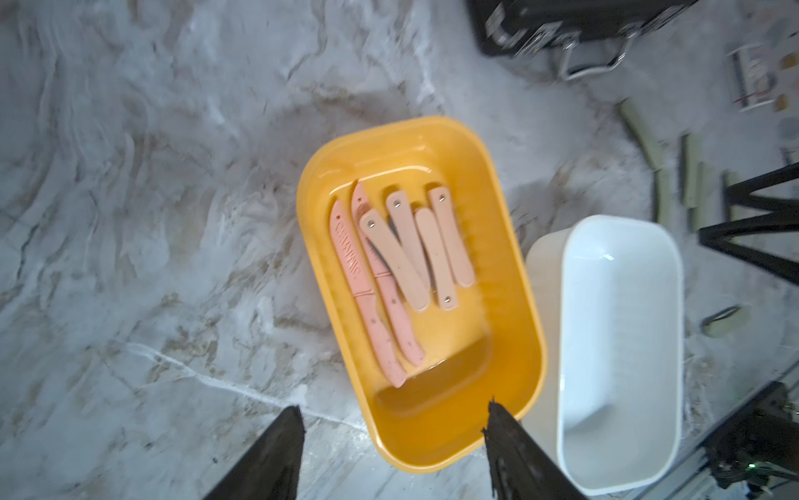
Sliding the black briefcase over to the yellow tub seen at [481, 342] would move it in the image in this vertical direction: down.
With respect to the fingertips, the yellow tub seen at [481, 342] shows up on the right side of the frame.
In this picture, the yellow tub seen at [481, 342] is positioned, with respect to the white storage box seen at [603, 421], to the left.
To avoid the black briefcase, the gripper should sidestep left.
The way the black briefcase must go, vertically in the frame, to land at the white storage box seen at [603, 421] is down.
